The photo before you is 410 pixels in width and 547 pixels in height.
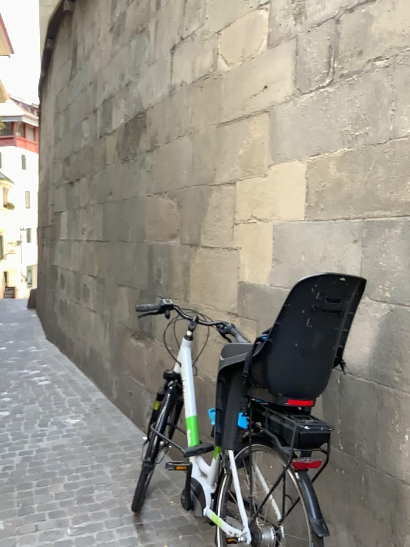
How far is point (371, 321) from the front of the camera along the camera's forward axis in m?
2.21

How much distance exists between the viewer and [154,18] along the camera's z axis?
441cm

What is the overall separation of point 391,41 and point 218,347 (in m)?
1.84

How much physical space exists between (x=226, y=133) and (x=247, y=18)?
23.1 inches

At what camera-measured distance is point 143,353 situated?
449 centimetres

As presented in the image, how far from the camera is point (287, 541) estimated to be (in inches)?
107

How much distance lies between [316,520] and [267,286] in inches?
40.3

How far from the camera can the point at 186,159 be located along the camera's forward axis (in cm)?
381

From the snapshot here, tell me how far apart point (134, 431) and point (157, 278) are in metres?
1.15

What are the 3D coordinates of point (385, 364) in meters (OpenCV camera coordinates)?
(0.63, 0.32, 2.14)

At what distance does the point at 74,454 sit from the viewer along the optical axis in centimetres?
409

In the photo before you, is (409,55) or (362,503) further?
(362,503)

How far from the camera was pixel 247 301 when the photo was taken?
307 centimetres

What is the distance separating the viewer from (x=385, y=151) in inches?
84.6

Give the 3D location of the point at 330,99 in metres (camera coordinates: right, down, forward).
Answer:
(0.51, -0.70, 2.44)

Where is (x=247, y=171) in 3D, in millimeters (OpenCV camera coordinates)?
(211, -510, 3073)

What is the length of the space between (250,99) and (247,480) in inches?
70.4

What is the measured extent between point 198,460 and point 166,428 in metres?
0.53

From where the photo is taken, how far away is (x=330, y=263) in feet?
7.92
